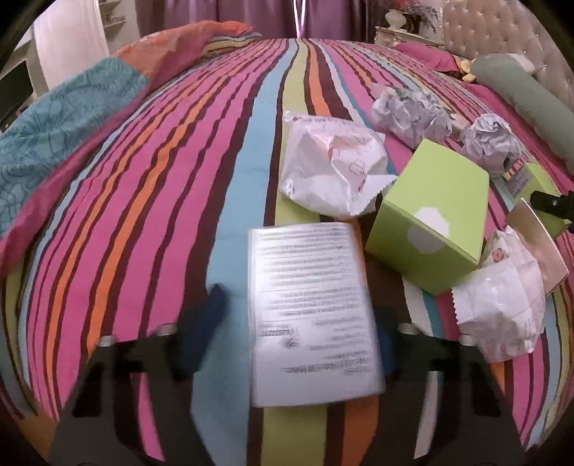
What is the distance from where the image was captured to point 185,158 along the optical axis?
0.193 m

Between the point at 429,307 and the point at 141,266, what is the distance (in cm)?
18.7

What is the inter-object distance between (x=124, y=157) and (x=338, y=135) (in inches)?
10.10

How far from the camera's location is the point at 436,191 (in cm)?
9.2

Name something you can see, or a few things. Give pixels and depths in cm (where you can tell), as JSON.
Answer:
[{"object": "striped bedspread", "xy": [161, 215], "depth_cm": 15.3}, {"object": "white box", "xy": [312, 311], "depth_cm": 8.0}, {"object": "white wrapper", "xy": [502, 308]}]

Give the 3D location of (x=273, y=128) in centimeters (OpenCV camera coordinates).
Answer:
(-1.4, -10.9, 21.1)

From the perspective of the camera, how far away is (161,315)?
10.9 centimetres

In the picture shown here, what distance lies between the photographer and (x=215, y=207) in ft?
0.501

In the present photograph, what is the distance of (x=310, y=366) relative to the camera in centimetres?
6.8

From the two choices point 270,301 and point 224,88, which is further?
point 224,88

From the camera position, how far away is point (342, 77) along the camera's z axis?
32.0 centimetres

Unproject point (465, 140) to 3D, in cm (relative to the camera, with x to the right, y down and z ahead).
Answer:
(19.8, -10.3, 16.8)

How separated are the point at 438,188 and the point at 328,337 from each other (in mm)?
91

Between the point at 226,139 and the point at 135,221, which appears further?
the point at 226,139

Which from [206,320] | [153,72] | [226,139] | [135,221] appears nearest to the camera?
[206,320]

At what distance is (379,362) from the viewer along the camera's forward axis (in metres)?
0.066

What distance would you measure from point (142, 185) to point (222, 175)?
0.281ft

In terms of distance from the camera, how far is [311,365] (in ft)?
0.223
